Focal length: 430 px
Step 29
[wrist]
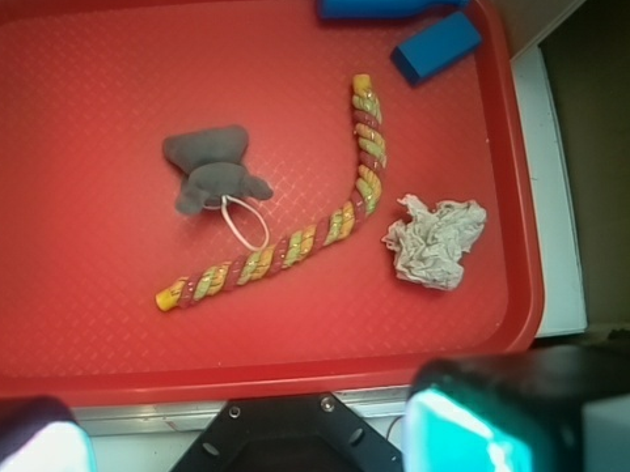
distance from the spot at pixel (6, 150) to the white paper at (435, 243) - 296mm.
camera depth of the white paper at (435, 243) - 279mm.
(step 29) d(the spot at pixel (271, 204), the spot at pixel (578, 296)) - 230mm.
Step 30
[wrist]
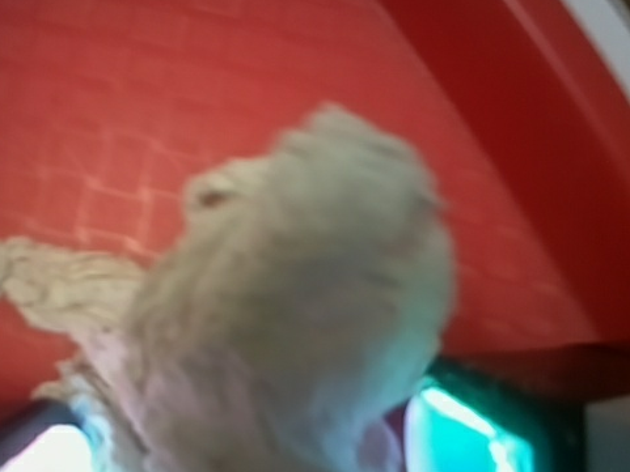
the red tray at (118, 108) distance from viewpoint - 65mm.
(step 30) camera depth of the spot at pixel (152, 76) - 67mm.
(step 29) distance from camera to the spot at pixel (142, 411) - 260mm.
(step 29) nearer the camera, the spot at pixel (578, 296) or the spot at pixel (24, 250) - The spot at pixel (24, 250).
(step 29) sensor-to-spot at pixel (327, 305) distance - 292mm.
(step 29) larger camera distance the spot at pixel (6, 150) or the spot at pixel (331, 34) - The spot at pixel (331, 34).
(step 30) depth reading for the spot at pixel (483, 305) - 74mm.
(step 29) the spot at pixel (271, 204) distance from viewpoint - 298mm.
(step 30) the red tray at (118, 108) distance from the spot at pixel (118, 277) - 27mm.
